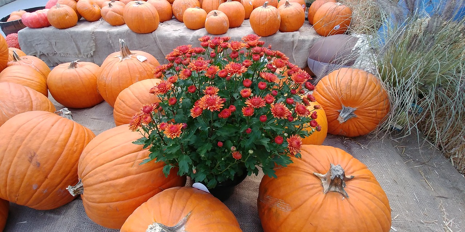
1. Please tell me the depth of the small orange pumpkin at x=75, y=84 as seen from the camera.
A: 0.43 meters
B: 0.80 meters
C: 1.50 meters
C
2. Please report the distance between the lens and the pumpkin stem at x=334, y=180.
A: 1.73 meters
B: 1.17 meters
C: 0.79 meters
C
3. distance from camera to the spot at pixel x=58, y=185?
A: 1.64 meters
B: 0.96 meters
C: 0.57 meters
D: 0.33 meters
B
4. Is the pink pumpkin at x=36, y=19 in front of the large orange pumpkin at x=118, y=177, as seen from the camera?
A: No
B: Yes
A
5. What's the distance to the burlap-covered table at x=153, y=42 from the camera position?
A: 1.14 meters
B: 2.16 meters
B
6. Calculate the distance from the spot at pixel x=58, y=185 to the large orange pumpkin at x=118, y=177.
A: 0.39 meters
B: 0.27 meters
B
